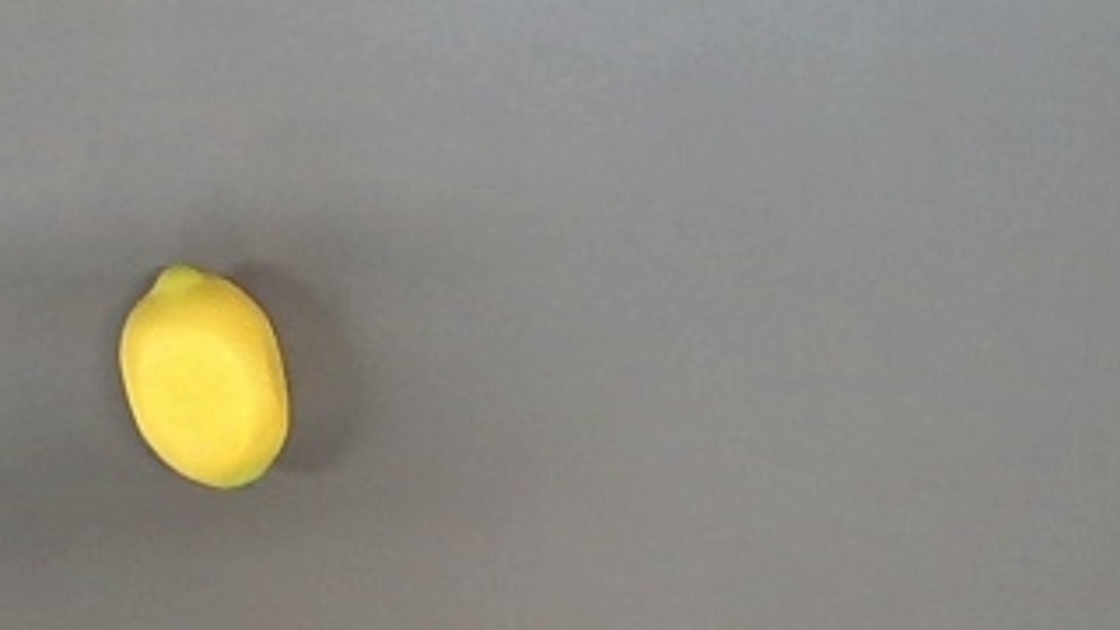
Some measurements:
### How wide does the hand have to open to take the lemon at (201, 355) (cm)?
Something like 6.1 cm.

